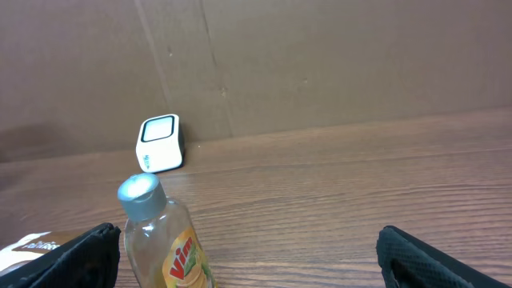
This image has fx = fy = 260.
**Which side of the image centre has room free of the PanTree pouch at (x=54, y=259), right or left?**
right

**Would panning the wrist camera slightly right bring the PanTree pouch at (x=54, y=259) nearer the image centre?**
no

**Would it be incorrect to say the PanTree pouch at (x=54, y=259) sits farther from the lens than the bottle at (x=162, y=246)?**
yes

